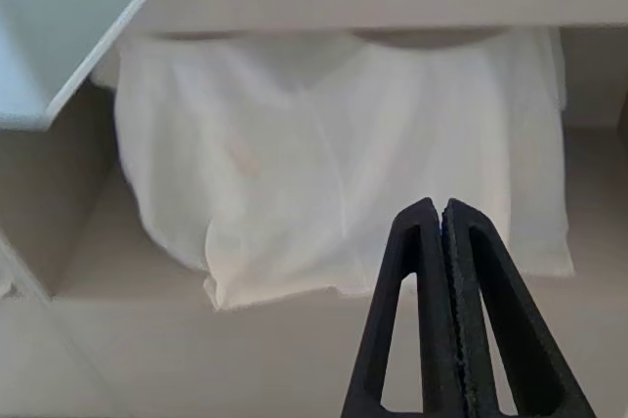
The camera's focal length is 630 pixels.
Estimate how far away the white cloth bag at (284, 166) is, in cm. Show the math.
Actual span ≈ 53.3 cm
Edges: (126, 175), (561, 153)
Span in pixels = sqrt((561 - 126)^2 + (175 - 153)^2) = 436 px
Depth = focal length * actual span / span in pixels = 630 * 53.3 / 436 = 77.0 cm
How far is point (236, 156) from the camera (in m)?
0.75
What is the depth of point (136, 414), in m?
1.12
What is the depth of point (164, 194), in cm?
78.9
